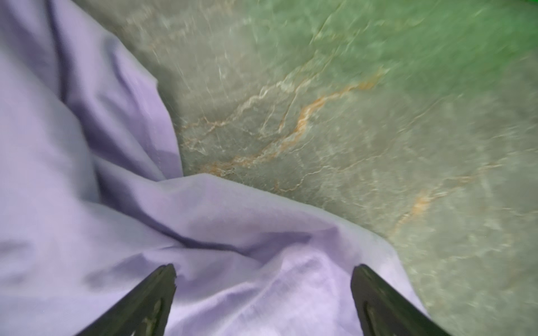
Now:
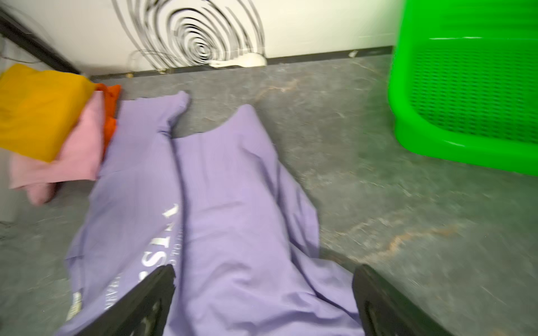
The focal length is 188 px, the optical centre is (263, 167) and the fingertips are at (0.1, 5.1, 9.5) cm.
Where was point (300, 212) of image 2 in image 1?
[125, 96]
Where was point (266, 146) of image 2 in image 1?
out of view
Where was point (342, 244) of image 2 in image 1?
[222, 141]
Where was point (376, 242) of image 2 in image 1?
[276, 124]
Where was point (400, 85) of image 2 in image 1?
out of view
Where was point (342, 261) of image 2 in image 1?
[227, 173]
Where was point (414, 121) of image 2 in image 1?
out of view
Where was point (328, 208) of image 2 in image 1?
[190, 81]
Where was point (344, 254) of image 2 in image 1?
[227, 158]
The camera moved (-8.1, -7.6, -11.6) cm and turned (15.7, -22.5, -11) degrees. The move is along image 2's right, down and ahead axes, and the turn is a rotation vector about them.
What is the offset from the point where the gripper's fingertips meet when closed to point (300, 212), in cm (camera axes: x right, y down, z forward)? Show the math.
Same point in image 1: (125, 96)
Lens distortion: small
Without the rotation = (125, 96) rotated by (-15.7, 22.5, 11) degrees = (229, 144)
Disparity in x = 229 - 300 = -71 px
Pixels from centre = 229 - 263 = -34 px
Depth = (focal length * move right - pixels from centre * move ahead) / disparity = (188 * (-8.1) - (-34) * (-11.6)) / (-71) = (-1522.8 - 394.4) / (-71) = -1917.2 / (-71) = 27.0 cm
Right of the camera ~ 5.3 cm
Down from the camera ~ 6.0 cm
From the fingertips = (right, down, depth) - fingertips = (5.3, 6.0, 27.0) - (0.1, 5.1, 9.5) = (5.2, 0.9, 17.5) cm
Between the fingers? no
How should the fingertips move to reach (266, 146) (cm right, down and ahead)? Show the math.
Same point in image 1: out of view, so can't triangulate
Estimated depth ~ 30.7 cm
Right of the camera ~ 0.6 cm
Down from the camera ~ -3.3 cm
From the fingertips = (right, down, depth) - fingertips = (0.6, -3.3, 30.7) - (0.1, 5.1, 9.5) = (0.5, -8.4, 21.2) cm
Between the fingers? no
